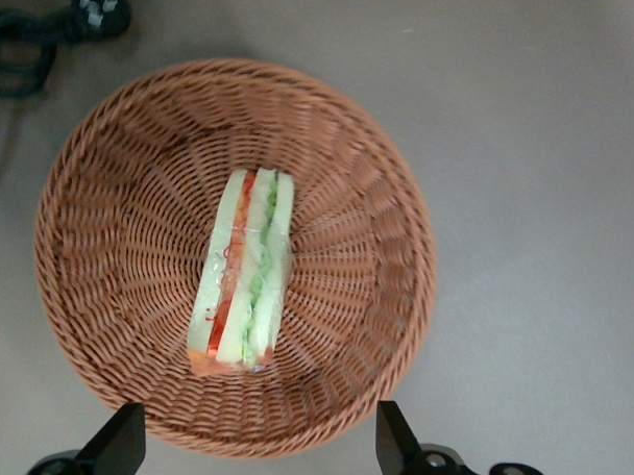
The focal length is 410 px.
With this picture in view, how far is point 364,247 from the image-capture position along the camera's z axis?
0.321 meters

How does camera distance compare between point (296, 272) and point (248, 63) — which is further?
point (296, 272)

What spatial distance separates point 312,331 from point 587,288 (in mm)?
230

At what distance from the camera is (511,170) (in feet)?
1.063

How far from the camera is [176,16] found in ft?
1.050

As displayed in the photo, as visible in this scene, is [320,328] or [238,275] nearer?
[238,275]

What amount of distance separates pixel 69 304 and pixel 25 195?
4.57 inches

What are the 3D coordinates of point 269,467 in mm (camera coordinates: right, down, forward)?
(-43, 209, 361)

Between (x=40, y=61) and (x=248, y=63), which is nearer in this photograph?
(x=248, y=63)

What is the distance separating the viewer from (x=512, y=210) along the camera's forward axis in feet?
1.075

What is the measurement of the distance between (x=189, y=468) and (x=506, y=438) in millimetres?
286

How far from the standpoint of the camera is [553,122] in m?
0.318

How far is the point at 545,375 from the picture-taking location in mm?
341

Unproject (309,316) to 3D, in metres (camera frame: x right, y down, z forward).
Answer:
(-0.006, 0.064, 0.329)

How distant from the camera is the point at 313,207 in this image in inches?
12.57

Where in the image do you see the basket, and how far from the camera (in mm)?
[126,200], 325 mm

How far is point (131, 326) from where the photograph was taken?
32.7cm

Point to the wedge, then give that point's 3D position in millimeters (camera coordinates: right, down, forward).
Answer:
(243, 274), at (-49, 25, 270)

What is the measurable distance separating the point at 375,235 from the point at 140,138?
0.623ft
